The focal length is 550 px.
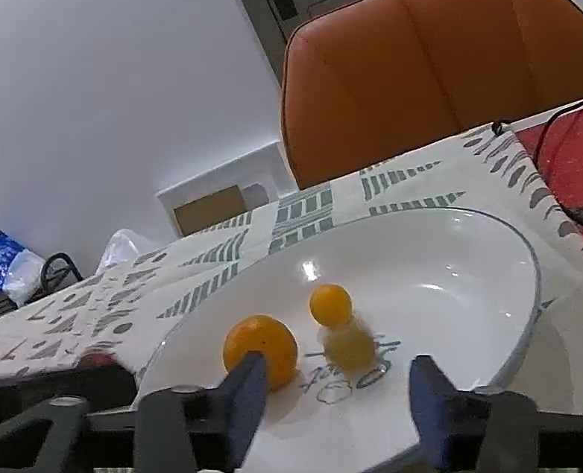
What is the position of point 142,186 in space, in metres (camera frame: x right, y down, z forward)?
(-0.515, -0.171, 1.875)

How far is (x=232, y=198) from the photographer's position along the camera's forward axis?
5.963 feet

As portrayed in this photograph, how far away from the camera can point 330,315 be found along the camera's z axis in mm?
307

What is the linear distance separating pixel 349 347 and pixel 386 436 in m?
0.067

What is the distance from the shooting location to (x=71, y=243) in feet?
6.533

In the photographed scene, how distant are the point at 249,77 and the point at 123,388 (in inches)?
63.57

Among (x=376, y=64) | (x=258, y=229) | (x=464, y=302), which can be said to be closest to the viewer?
(x=464, y=302)

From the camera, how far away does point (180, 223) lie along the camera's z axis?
1.860 m

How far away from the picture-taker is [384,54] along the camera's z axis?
74.9 centimetres

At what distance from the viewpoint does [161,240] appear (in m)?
1.938

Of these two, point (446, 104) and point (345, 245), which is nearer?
point (345, 245)

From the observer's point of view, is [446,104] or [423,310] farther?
[446,104]

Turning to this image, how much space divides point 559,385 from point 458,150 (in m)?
0.309

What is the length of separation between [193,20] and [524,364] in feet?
5.377

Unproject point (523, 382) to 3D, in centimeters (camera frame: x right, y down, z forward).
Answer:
(9.6, 6.2, 21.3)

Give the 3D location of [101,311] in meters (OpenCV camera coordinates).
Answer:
(-0.181, 0.071, 0.506)

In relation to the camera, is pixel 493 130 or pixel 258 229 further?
pixel 258 229

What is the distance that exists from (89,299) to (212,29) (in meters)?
1.288

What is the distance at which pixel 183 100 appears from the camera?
1.743 metres

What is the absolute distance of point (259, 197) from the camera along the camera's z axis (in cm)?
181.4

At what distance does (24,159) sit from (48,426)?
2.054 meters

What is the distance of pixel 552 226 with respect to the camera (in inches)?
10.79

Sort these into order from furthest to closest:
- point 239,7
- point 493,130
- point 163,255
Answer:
point 239,7 → point 163,255 → point 493,130
